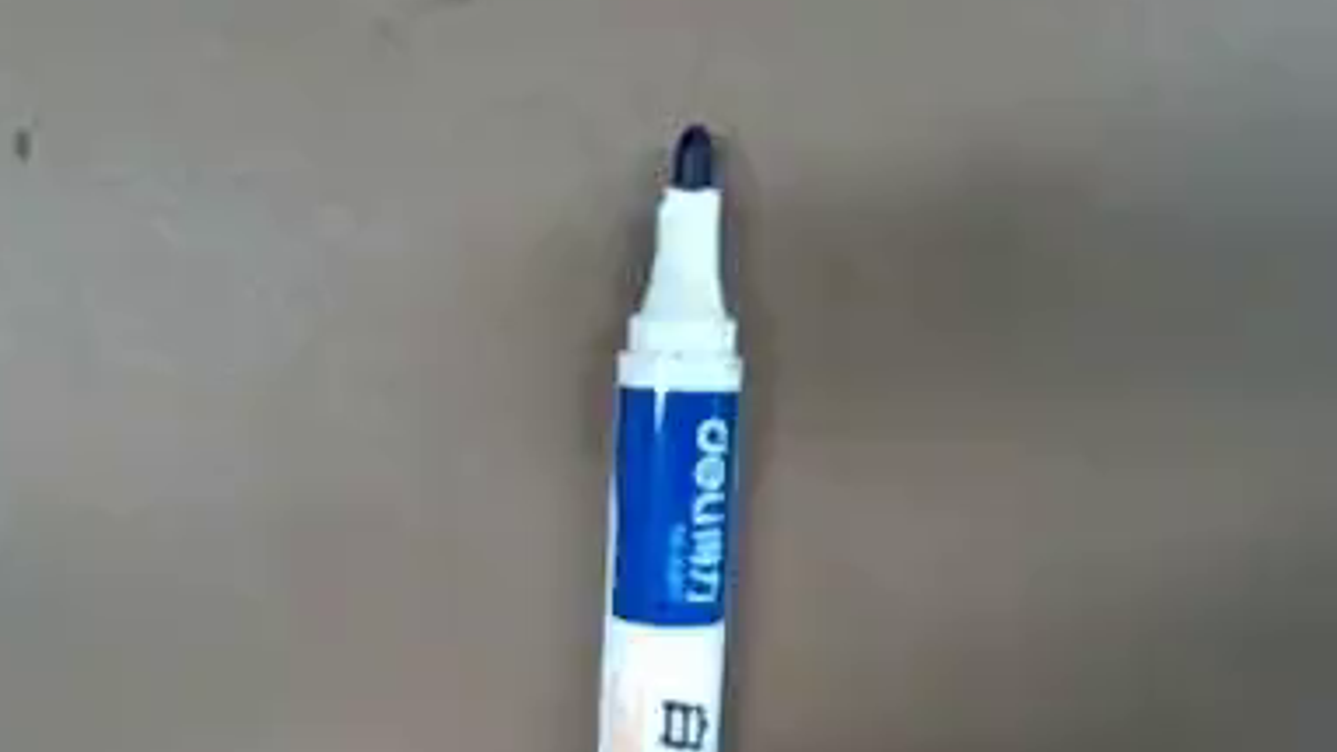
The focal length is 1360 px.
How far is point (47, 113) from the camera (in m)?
0.167
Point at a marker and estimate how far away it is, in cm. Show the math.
Pixel: (677, 365)
Edge pixels: (604, 663), (723, 669)
Apparent size = sqrt((723 - 604)^2 + (669 - 663)^2) = 119 px
Physical size: about 1.4 cm
Distance = focal length * physical size / apparent size = 1360 * 1.4 / 119 = 16.0 cm
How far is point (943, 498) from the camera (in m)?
0.168
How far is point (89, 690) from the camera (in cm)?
18.0
